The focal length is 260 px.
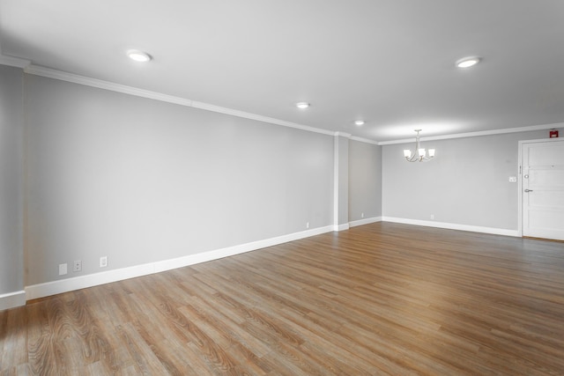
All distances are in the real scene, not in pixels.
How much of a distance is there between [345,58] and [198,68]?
158 centimetres

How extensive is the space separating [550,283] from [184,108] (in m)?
5.54

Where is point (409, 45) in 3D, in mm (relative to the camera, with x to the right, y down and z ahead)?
(1139, -1277, 2318)

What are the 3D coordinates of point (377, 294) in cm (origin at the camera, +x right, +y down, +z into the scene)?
(111, 123, 300)

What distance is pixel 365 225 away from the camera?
7445mm

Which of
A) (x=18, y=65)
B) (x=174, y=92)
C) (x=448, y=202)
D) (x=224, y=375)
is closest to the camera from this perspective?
(x=224, y=375)

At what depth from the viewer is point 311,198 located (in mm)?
6051

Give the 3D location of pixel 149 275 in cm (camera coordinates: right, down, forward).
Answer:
(-182, 120, 356)

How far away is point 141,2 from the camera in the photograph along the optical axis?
1.79 metres

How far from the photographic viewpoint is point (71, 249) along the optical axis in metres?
3.04

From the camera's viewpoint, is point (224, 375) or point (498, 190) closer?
point (224, 375)

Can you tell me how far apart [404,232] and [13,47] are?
7337mm

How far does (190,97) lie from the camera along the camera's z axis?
12.5 feet

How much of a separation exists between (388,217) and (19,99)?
28.0ft

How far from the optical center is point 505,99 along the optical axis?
3.80 m

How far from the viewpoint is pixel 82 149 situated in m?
3.12

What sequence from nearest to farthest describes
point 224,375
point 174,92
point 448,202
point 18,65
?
point 224,375, point 18,65, point 174,92, point 448,202

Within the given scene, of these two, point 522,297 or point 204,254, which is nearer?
point 522,297

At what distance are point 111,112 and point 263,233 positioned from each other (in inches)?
123

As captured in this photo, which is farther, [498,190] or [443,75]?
[498,190]

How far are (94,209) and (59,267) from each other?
73cm

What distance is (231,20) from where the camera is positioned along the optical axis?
199 centimetres

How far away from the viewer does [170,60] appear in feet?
8.73
